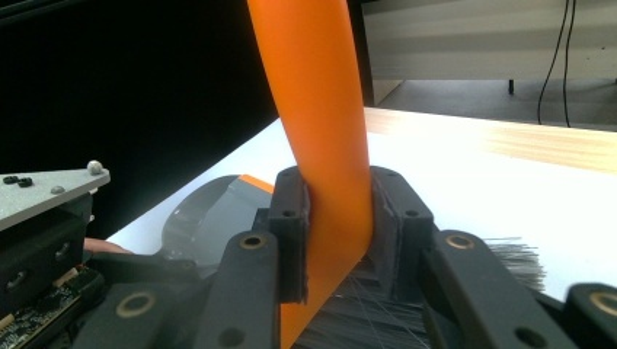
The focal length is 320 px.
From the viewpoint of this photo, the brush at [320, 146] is 85 mm away.
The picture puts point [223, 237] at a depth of 371 mm.
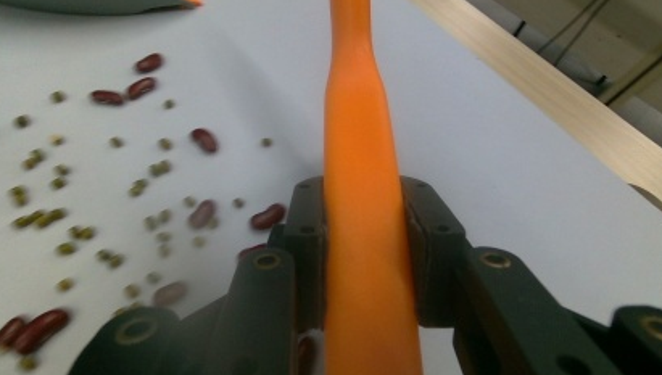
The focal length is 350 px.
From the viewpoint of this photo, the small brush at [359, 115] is 92 mm away.
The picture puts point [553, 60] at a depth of 1135 mm.
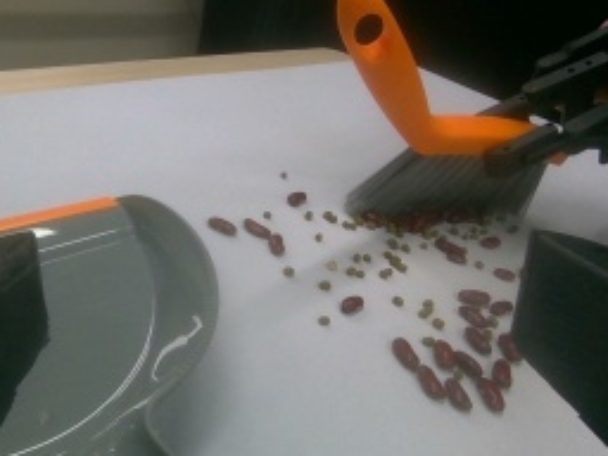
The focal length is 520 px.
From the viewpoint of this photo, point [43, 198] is 267 mm away.
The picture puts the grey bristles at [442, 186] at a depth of 348 mm.
